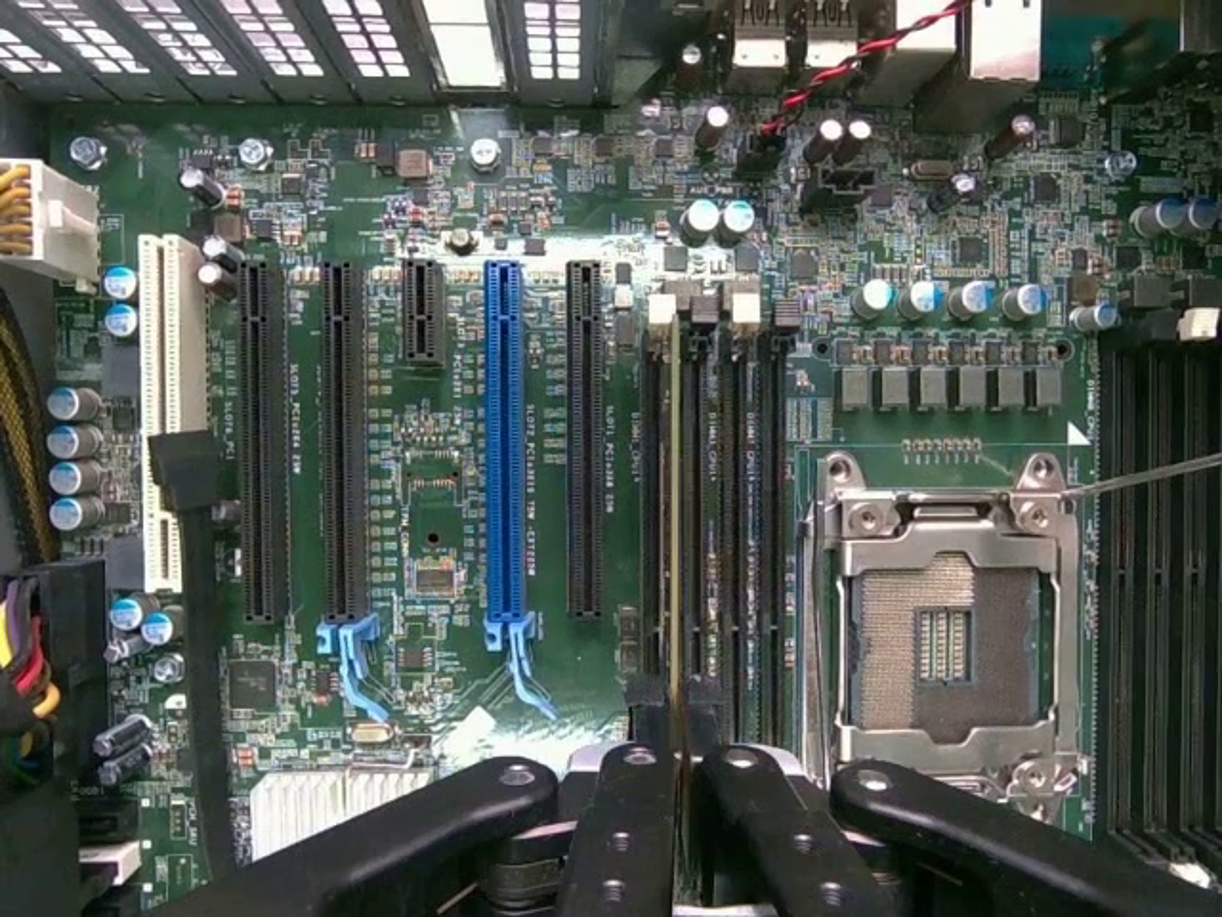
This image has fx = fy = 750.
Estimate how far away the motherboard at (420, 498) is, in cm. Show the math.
Real size ≈ 26.3 cm
Opposite edges: (55, 505), (1067, 488)
Size in the image = √((1067 - 55)² + (505 - 488)²) = 1012 px
Depth = focal length × real size / size in the image = 750 × 26.3 / 1012 = 19.5 cm
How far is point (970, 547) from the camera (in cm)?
19.8
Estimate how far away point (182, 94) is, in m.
0.187
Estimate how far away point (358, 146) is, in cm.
19.4
